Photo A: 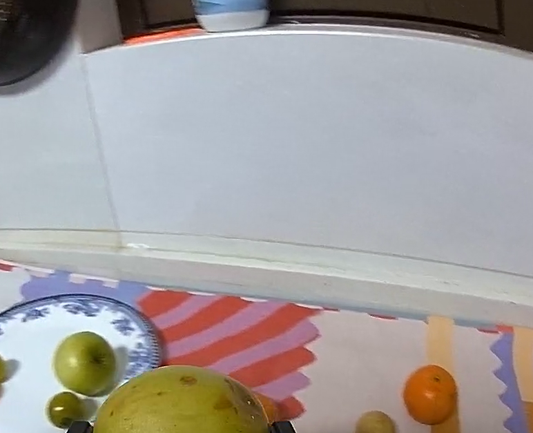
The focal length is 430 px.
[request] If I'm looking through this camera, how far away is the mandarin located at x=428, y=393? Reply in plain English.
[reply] It's 25.9 cm away.
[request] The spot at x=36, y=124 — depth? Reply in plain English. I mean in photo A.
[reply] Roughly 38.2 cm.
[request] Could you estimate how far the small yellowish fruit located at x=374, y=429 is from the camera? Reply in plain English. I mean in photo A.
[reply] 24.4 cm, roughly.
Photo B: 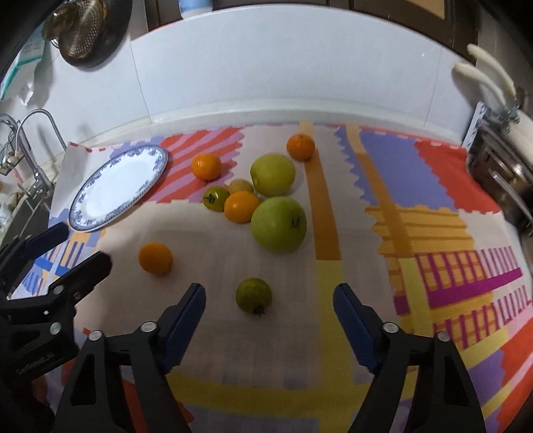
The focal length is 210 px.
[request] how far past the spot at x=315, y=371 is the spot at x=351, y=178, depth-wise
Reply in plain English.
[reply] By about 13.1 cm.
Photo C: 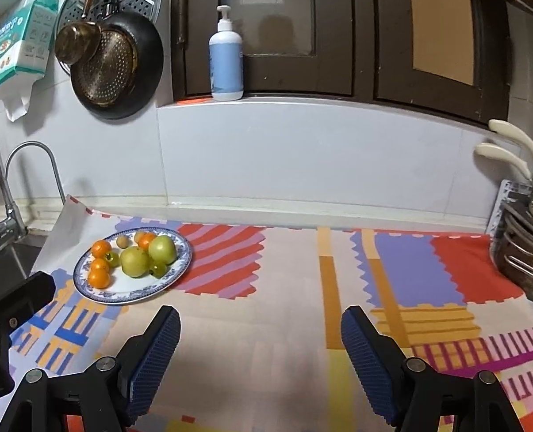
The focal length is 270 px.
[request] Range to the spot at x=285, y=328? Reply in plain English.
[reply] Approximately 31.7 cm.
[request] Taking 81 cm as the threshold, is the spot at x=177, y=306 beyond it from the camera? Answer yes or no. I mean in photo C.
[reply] no
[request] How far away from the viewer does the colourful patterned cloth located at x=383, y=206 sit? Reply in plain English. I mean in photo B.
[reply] About 22.2 cm.
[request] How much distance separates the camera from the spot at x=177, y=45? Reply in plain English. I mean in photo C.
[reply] 45.4 cm, roughly.
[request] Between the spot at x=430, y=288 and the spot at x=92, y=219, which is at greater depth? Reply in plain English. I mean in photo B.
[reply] It would be the spot at x=92, y=219.
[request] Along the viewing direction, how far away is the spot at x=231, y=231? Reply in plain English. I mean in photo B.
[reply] Roughly 20.9 cm from the viewpoint.
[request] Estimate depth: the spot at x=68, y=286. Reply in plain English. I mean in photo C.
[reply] It's about 36.3 cm away.
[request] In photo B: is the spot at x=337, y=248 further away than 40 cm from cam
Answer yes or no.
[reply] no
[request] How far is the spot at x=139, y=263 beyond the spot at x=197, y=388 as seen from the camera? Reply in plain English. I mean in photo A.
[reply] Something like 31.4 cm.
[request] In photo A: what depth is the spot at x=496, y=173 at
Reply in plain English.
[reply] Depth: 30.9 cm.
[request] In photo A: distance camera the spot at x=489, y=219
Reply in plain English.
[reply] About 32.5 cm.
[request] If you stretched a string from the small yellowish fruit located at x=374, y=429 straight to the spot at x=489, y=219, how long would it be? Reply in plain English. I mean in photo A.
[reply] Looks like 19.7 cm.
